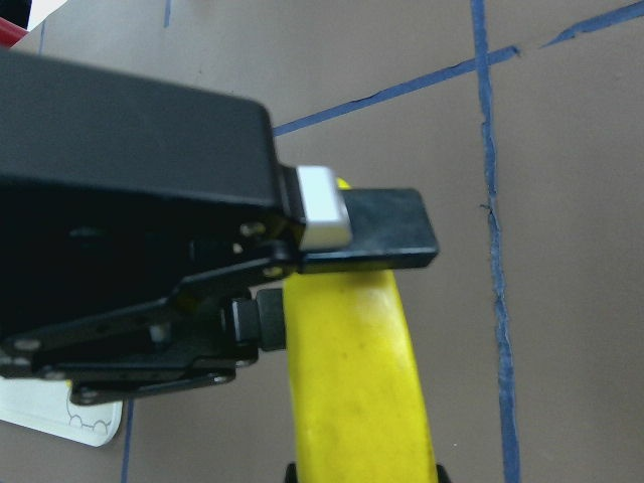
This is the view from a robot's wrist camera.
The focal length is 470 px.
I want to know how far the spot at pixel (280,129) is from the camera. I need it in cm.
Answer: 45.1
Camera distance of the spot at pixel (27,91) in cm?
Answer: 8.7
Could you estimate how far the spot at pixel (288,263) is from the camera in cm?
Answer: 11.3
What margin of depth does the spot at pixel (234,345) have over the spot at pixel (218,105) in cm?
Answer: 4.8
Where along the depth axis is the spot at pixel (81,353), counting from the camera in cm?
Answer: 13.1
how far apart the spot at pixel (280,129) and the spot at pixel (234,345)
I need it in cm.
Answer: 32.9
